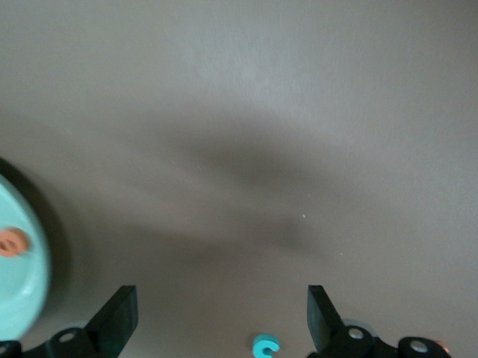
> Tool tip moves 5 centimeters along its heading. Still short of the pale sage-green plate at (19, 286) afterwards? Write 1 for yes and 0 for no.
1
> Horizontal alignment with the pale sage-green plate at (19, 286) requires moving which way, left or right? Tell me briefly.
Left for the pale sage-green plate at (19, 286).
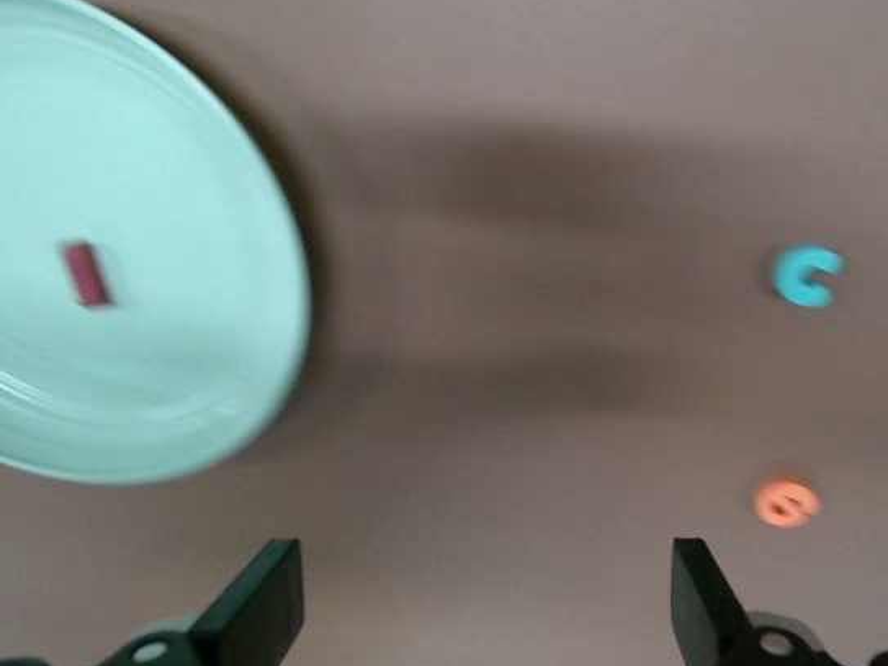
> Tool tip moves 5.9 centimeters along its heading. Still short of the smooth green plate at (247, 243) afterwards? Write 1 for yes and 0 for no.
1
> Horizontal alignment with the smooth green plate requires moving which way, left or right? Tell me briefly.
Left for the smooth green plate.
